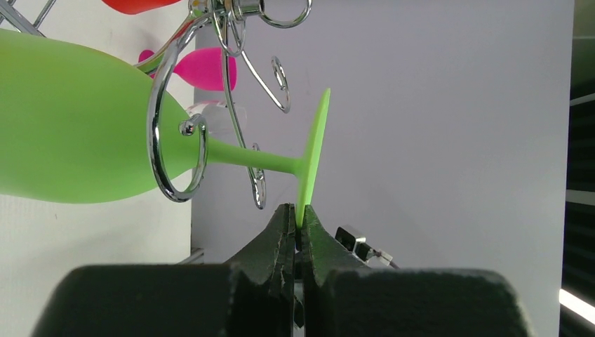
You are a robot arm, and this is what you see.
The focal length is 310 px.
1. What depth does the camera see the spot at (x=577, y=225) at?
147.4 cm.
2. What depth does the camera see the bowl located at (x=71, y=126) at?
11.8 cm.
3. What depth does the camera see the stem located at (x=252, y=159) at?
14.1 cm.
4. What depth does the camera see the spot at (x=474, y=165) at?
76.1 cm.
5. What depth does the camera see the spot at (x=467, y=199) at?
76.2 cm.
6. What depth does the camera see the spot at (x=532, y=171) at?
74.6 cm.
